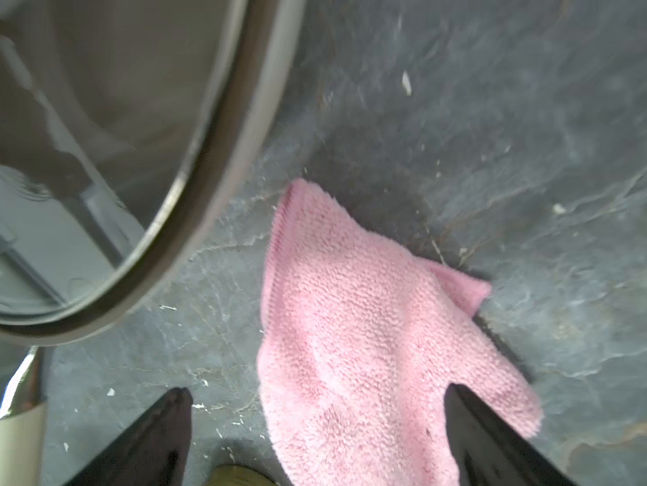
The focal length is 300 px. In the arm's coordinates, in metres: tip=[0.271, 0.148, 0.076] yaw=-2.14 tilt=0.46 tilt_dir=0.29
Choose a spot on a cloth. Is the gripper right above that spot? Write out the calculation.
Cloth: at (361, 312)
Spot straight below the gripper: (351, 341)
Offset right in the image ≈ 0.003 m
Offset up in the image ≈ 0.012 m
Image right, in the arm's axes = (cos(yaw), sin(yaw)) = (cos(-2.14), sin(-2.14)) = (-0.539, -0.842)
Image up, in the arm's axes = (-sin(yaw), cos(yaw)) = (0.842, -0.539)
Move = offset right * image right + offset up * image up = 0.003 * (-0.539, -0.842) + 0.012 * (0.842, -0.539) = (0.008, -0.009) m
Target = tip + move = (0.271, 0.148) + (0.008, -0.009) = (0.279, 0.139) m
Length of the move = sqrt(0.008^2 + (-0.009)^2) = 0.012 m
Lined up (within 0.02 m)? 0.012 < 0.02, so yes
